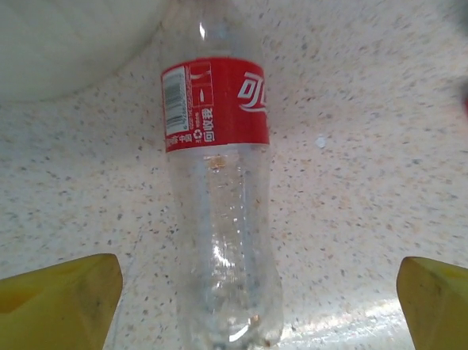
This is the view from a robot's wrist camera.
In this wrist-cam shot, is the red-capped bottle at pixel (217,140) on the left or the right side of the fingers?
left
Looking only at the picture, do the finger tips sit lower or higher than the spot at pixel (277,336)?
higher
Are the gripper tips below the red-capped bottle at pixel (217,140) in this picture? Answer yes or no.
yes
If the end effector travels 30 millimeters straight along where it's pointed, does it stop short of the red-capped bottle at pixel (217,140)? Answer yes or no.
yes
